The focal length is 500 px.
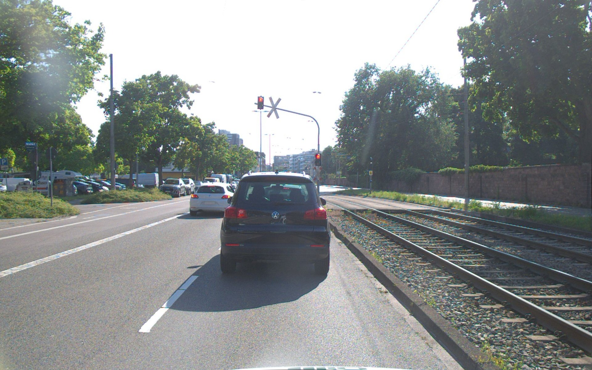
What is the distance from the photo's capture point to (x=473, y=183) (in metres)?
38.0

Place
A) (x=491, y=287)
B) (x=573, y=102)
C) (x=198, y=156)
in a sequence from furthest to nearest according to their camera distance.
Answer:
(x=198, y=156), (x=573, y=102), (x=491, y=287)

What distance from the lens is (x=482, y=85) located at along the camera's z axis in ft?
91.0

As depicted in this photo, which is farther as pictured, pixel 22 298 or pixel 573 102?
pixel 573 102

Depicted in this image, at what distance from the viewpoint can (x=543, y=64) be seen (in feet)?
68.5

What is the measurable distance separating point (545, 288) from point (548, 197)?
22.0 metres

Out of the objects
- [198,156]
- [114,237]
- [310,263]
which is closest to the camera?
[310,263]

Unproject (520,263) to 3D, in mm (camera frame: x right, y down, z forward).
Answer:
(4179, 1481, 9486)

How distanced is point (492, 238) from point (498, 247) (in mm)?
2060

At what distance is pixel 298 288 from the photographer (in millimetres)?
7288

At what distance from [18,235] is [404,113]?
57821mm

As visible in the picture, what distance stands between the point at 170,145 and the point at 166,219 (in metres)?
33.1

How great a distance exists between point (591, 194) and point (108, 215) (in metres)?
22.6

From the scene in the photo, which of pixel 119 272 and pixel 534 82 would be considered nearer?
pixel 119 272

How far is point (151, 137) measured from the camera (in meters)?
47.8

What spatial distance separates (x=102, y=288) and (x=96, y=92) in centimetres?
2204

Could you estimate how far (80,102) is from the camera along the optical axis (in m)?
23.8

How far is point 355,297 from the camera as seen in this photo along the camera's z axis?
22.2 feet

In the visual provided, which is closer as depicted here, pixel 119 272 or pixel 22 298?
pixel 22 298

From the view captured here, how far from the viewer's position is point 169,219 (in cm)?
1888

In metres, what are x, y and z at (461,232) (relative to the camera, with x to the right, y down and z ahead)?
(4.92, 1.48, 15.30)

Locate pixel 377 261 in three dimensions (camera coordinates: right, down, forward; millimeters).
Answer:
(1416, 1394, 9196)

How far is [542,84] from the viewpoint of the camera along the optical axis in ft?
69.0
